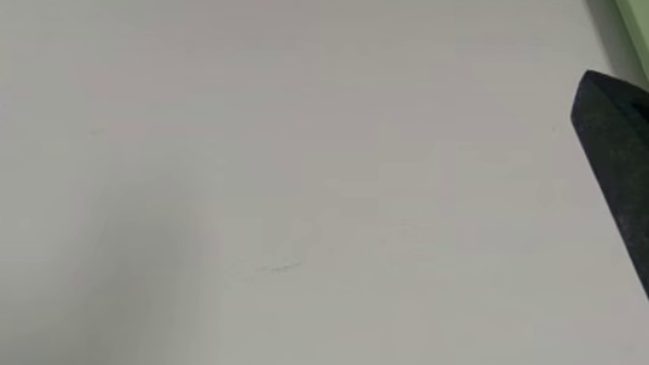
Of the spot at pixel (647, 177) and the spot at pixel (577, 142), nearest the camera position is the spot at pixel (647, 177).
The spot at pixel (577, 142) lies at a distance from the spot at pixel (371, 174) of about 80 millimeters.
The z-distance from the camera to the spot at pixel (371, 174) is 296 millimeters.
